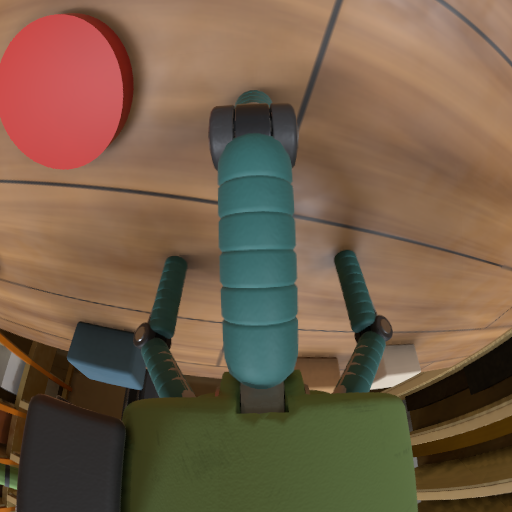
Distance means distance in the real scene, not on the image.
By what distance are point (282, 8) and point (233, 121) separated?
6.1 centimetres

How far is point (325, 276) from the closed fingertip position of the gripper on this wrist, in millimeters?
64

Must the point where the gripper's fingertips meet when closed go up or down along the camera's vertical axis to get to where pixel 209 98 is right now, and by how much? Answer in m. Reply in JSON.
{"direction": "up", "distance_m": 0.041}

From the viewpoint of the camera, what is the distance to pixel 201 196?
119mm

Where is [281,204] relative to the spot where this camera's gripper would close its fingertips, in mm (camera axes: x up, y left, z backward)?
(-10, -3, 90)

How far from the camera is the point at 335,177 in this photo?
0.367ft

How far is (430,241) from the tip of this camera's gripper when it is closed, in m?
0.11

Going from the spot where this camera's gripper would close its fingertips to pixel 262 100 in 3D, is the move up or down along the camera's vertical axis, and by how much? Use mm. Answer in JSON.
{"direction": "up", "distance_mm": 30}

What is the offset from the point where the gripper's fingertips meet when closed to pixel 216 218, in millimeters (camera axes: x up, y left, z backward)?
(1, 21, 2)

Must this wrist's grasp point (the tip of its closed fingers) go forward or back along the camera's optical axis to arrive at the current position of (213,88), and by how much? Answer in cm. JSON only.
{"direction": "back", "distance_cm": 4.9}

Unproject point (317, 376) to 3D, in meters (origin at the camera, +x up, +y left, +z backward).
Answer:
(-0.132, -0.067, -0.262)

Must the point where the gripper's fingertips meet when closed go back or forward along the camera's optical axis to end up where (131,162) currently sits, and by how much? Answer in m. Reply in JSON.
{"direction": "back", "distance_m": 0.028}

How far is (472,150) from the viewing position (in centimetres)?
9.3

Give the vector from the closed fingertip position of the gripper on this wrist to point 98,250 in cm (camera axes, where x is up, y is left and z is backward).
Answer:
(-1.5, 10.1, -1.4)

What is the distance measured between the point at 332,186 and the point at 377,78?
54 mm

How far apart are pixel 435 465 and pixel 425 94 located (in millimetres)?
3272

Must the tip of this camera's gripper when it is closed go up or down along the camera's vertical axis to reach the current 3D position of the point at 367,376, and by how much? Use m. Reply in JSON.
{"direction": "down", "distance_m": 0.066}

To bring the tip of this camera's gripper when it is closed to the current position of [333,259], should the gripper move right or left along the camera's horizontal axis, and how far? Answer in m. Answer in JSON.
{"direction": "right", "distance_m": 0.045}

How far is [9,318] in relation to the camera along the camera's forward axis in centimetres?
24.1

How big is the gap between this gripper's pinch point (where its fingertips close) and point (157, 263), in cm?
7.0
